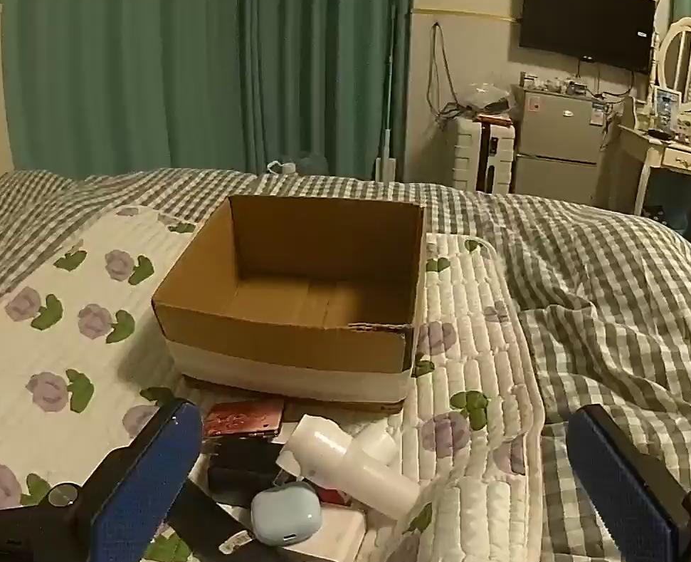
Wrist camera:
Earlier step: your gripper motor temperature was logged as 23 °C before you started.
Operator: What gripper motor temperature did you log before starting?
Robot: 23 °C
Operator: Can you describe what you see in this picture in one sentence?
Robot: An open cardboard box sits on a bed with a floral quilted cover, with a pile of small items in front of it between two blue gripper fingers, and curtains and furniture in the background.
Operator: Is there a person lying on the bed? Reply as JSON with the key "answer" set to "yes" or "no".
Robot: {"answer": "no"}
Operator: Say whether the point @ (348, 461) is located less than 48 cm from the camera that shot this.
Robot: yes
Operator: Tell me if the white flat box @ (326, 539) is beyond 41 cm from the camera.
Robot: no
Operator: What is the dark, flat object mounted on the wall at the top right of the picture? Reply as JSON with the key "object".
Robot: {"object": "television"}
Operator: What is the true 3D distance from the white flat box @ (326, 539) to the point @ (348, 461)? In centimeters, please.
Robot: ~5.8 cm
